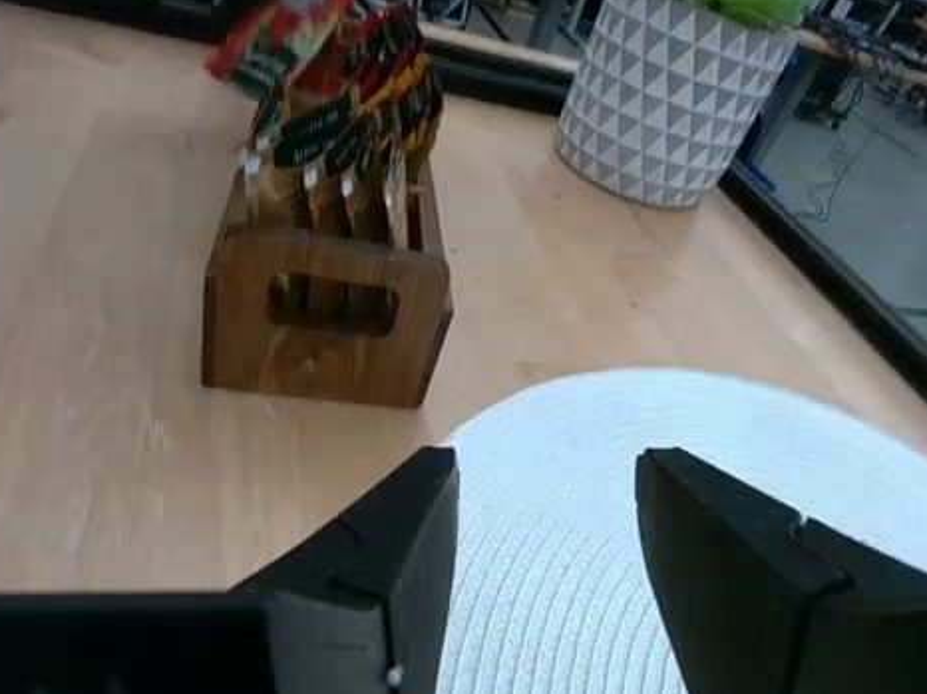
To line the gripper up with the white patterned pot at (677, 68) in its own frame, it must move 3 in up.
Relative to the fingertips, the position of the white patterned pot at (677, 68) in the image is higher.
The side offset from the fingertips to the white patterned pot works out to 4 in to the right.
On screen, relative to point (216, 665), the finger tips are higher.
